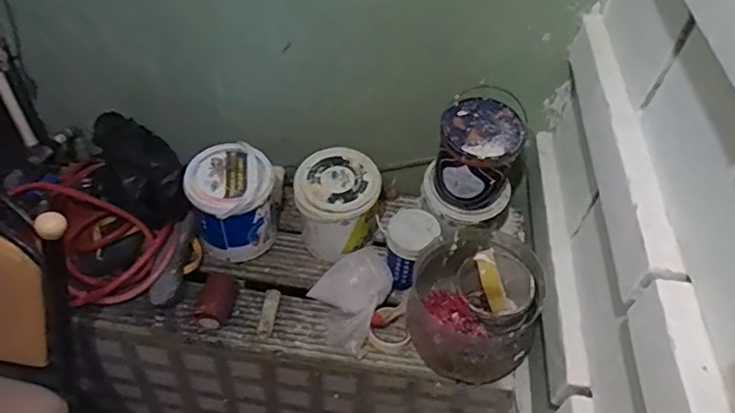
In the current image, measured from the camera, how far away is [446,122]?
104.7 centimetres

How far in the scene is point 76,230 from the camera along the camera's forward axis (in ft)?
3.92

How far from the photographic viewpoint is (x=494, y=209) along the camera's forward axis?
3.750ft

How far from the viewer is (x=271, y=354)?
1.12 meters

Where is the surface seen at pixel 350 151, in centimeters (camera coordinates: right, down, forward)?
(-3.6, -11.7, 120.6)

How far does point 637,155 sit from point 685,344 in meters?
0.28

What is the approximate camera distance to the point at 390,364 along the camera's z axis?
1.11 metres

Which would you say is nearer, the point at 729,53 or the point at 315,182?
the point at 729,53

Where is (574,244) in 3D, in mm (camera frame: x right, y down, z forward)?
(357, 65, 975)

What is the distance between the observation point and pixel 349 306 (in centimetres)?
114.2

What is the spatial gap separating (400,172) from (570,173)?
41.2 centimetres

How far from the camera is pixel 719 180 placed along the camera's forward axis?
59.5 cm

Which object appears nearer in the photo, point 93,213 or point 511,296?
point 511,296

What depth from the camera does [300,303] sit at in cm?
120.0

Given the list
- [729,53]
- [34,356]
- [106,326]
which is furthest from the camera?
[106,326]

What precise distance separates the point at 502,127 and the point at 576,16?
0.23m

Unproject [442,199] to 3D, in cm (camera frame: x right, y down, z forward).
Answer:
(15.1, -1.4, 114.3)

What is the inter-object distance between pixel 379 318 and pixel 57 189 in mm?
727

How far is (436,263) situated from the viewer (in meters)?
1.16

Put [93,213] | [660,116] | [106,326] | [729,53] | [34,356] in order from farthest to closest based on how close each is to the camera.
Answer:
[93,213]
[106,326]
[34,356]
[660,116]
[729,53]

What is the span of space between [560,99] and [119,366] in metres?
1.08

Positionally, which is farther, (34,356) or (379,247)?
(379,247)

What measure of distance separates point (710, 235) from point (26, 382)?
121.1 centimetres
